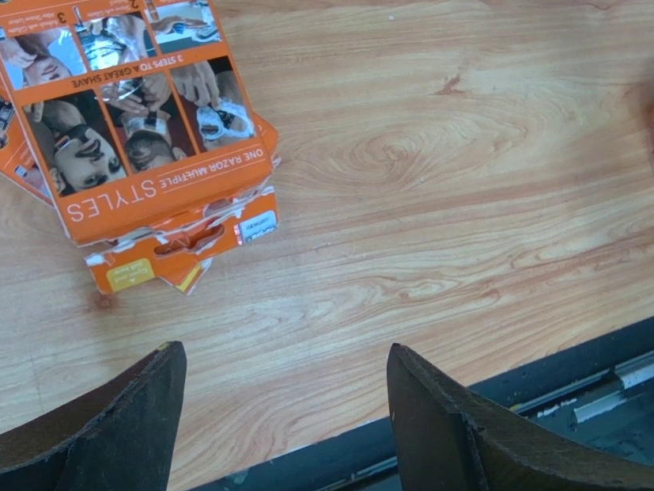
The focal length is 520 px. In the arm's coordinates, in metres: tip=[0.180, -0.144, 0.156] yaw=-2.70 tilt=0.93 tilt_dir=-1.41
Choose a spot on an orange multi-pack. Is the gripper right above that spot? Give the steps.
Orange multi-pack: at (121, 78)
Where the gripper would land: (196, 324)
Gap right in the picture ≈ -0.044 m
Gap up in the picture ≈ 0.111 m
Picture right, in the arm's axes = (cos(yaw), sin(yaw)) = (cos(-2.70), sin(-2.70)) = (-0.904, -0.427)
Picture up, in the arm's axes = (-sin(yaw), cos(yaw)) = (0.427, -0.904)
Move = gap right * picture right + gap up * picture up = -0.044 * (-0.904, -0.427) + 0.111 * (0.427, -0.904) = (0.087, -0.082) m
Target = tip + move = (0.180, -0.144) + (0.087, -0.082) = (0.267, -0.226) m
Length of the move = sqrt(0.087^2 + (-0.082)^2) = 0.120 m
Lined up (within 0.02 m)? 0.120 >= 0.02, so no
